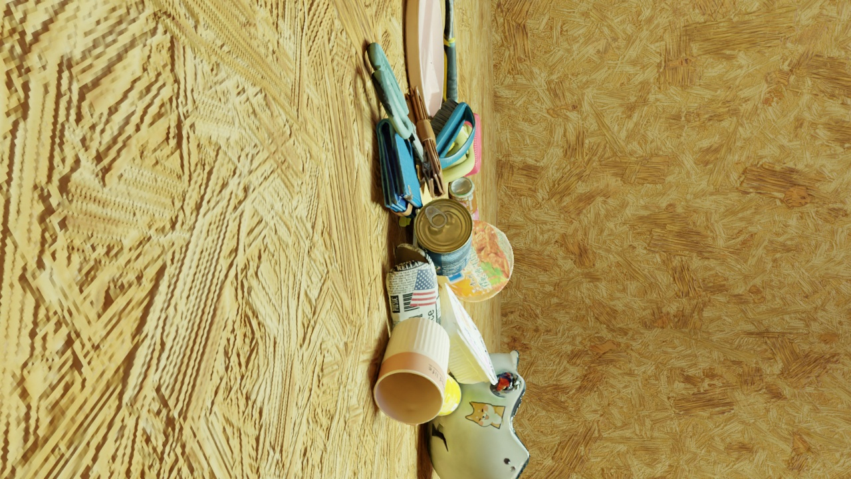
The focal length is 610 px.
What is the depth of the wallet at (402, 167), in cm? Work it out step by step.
Edge pixels: (387, 118), (401, 215)
Real size: about 12.3 cm
Apparent size = sqrt((401 - 387)^2 + (215 - 118)^2) = 98 px
Distance from the camera = focal length * real size / apparent size = 610 * 12.3 / 98 = 76.6 cm
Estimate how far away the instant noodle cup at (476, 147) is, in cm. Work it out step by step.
Edge pixels: (480, 117), (446, 183)
Real size: about 17.0 cm
Apparent size = sqrt((480 - 446)^2 + (183 - 117)^2) = 74 px
Distance from the camera = focal length * real size / apparent size = 610 * 17.0 / 74 = 140.1 cm
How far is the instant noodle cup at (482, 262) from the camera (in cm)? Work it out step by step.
Edge pixels: (502, 232), (460, 300)
Real size: about 15.2 cm
Apparent size = sqrt((502 - 460)^2 + (300 - 232)^2) = 80 px
Distance from the camera = focal length * real size / apparent size = 610 * 15.2 / 80 = 115.9 cm
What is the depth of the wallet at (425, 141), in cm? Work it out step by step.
Edge pixels: (415, 87), (438, 196)
Real size: about 15.5 cm
Apparent size = sqrt((438 - 415)^2 + (196 - 87)^2) = 111 px
Distance from the camera = focal length * real size / apparent size = 610 * 15.5 / 111 = 85.2 cm
